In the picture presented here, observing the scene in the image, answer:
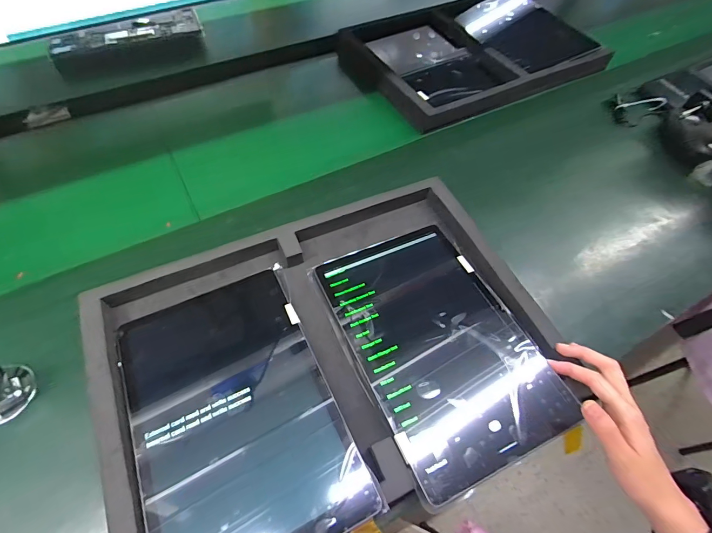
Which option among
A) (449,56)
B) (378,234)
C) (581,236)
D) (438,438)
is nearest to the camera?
(438,438)

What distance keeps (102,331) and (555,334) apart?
0.455m

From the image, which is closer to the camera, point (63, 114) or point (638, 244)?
point (638, 244)

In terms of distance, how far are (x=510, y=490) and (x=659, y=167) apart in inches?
33.33

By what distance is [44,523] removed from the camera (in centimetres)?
31.3

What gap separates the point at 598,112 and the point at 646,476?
56.4 centimetres

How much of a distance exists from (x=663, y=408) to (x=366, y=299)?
0.976 metres

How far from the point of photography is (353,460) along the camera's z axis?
31.6 centimetres

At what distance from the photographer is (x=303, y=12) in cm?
125.4

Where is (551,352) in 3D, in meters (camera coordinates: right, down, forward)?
(0.201, 0.088, 0.388)

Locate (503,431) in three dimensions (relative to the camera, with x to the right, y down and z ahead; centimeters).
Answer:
(13.2, 14.8, 33.7)

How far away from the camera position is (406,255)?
17.88 inches

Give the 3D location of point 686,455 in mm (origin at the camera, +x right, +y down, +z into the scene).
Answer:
(848, 487, 977)

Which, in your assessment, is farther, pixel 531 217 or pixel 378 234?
pixel 531 217

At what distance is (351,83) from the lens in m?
0.728

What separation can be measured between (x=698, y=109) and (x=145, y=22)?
947 mm

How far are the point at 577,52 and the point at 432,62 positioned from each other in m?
0.244

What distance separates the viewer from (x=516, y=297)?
0.423 metres

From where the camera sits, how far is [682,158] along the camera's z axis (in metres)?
0.586

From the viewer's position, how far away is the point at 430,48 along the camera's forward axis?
710 millimetres

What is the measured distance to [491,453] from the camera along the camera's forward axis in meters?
0.324

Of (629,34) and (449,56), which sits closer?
(449,56)

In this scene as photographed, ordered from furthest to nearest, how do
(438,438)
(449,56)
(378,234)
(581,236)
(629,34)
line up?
(629,34) → (449,56) → (581,236) → (378,234) → (438,438)
